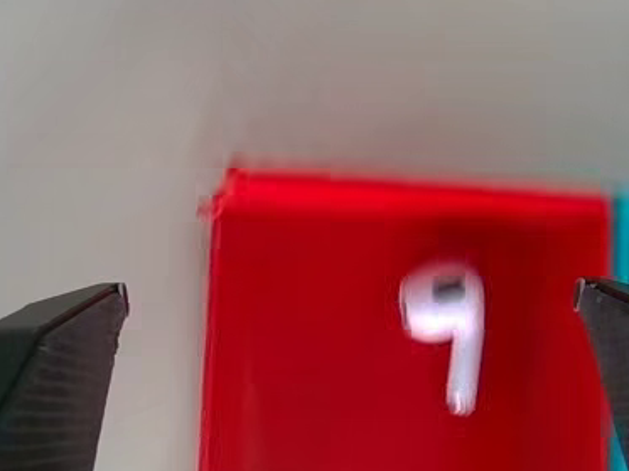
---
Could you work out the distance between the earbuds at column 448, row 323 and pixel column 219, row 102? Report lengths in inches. roughly 2.9 inches
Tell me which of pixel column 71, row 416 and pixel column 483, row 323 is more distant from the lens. That would be pixel column 483, row 323.
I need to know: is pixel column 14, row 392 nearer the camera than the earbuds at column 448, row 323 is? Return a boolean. True
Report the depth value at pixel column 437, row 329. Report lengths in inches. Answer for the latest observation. 6.0 inches, roughly.
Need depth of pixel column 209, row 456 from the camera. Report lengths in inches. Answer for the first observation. It's about 6.0 inches away.
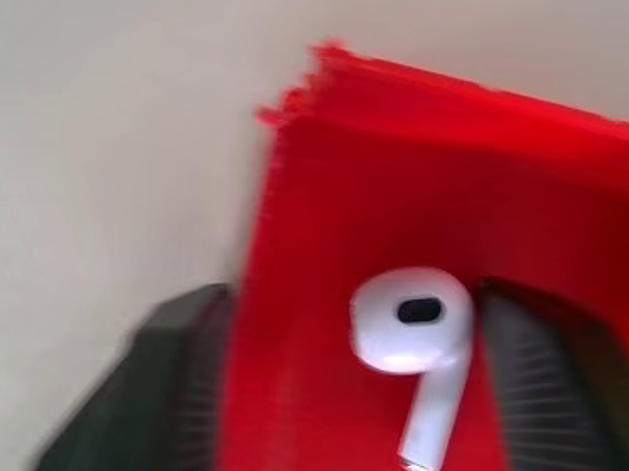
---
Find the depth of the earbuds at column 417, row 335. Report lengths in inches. Estimated at 3.8 inches.
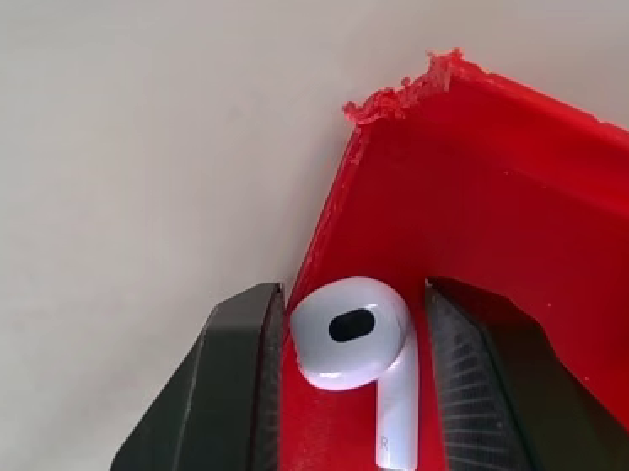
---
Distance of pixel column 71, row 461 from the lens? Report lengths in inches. 4.2 inches from the camera.
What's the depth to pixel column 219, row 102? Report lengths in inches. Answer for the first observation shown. 6.1 inches or so.
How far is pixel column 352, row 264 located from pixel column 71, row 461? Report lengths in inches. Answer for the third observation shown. That's roughly 2.2 inches.
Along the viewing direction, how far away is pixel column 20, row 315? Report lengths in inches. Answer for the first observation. 3.3 inches from the camera.
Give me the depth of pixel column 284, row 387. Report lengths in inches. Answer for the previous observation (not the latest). It's roughly 4.2 inches from the lens.
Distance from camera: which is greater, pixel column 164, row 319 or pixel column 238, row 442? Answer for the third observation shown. Pixel column 164, row 319 is the more distant one.
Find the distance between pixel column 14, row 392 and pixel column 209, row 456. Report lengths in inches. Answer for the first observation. Roughly 3.7 inches in a straight line.
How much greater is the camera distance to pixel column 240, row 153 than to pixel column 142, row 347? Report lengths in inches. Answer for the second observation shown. Just about 0.8 inches.
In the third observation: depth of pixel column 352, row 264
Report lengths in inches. 4.2 inches or so.
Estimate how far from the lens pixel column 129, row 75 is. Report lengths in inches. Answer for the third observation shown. Somewhere near 4.1 inches.
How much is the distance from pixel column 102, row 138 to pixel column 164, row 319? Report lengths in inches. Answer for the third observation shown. It comes to 1.2 inches.
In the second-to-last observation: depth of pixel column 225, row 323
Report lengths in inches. The depth is 3.8 inches.
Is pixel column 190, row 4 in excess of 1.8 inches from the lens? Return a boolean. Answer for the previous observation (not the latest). True
